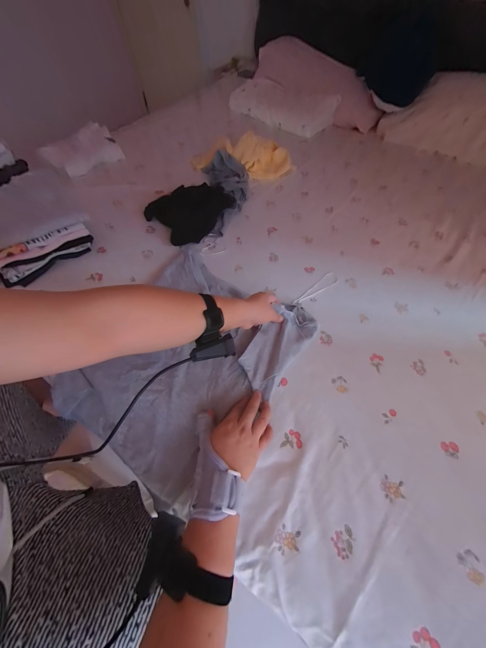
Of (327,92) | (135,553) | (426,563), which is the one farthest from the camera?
(327,92)

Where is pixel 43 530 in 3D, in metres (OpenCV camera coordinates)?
(-0.298, 0.308, 0.340)

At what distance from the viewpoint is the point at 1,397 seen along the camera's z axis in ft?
1.512

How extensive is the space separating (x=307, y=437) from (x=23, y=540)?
1.430 ft

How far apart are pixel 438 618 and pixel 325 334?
413mm

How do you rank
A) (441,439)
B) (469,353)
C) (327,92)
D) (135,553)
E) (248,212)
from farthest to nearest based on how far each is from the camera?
(327,92) > (248,212) > (469,353) > (441,439) > (135,553)

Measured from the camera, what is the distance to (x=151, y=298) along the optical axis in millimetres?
308

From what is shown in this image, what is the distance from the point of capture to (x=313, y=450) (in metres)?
0.379

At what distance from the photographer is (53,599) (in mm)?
291

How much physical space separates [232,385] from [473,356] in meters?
0.504

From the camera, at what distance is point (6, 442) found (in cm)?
41.0

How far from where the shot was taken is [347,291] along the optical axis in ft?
1.900

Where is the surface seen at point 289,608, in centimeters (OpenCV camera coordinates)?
(6.0, 36.8, 29.5)

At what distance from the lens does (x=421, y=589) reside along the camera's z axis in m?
0.291

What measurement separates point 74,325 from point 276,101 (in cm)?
146.0

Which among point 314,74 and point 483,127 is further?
point 314,74

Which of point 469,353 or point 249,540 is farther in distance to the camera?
point 469,353

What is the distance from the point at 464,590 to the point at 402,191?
1035 mm

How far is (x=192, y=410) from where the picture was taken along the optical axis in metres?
0.414

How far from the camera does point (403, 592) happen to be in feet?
0.951

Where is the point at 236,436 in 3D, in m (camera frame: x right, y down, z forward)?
(-0.009, 0.171, 0.348)

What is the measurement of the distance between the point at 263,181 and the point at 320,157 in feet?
0.897
